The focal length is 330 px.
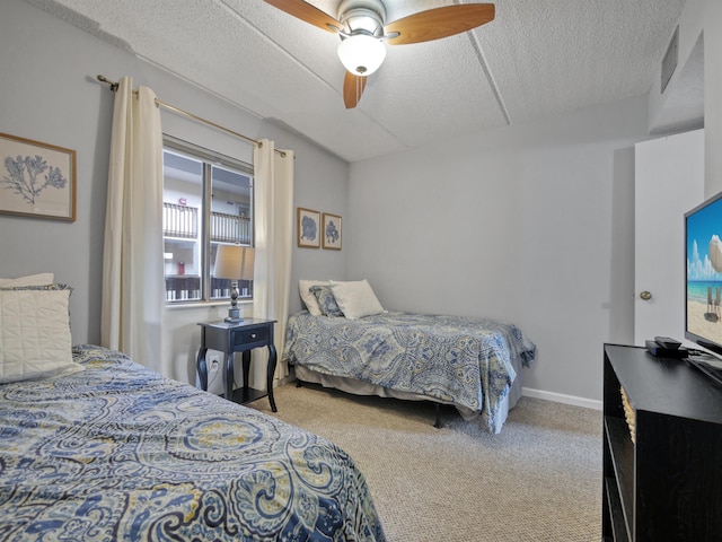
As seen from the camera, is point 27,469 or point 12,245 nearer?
point 27,469

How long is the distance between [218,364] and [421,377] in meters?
1.67

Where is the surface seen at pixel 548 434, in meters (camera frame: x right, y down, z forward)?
(1.32, 1.15, 2.36)

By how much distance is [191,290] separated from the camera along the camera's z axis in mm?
2877

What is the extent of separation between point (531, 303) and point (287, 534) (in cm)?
298

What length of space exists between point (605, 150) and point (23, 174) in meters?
3.99

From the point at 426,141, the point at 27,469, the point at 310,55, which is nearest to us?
the point at 27,469

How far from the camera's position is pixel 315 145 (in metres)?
3.72

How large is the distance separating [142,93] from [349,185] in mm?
2442

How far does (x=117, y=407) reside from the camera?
42.2 inches

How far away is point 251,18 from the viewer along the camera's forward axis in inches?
73.6

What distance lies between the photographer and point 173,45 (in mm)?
2100

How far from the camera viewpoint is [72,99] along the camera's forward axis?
1952mm

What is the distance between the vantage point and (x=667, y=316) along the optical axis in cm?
236

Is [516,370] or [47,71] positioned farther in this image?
[516,370]

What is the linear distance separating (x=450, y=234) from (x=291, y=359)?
80.8 inches

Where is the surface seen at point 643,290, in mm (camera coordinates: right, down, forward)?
(2082, 145, 2467)

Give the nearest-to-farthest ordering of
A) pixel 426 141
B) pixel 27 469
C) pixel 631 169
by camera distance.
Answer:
1. pixel 27 469
2. pixel 631 169
3. pixel 426 141

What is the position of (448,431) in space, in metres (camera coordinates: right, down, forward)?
(0.62, 1.14, 2.38)

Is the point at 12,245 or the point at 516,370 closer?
the point at 12,245

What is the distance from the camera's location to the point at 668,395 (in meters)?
0.78

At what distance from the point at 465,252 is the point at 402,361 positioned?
144cm

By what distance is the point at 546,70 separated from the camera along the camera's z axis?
237 centimetres
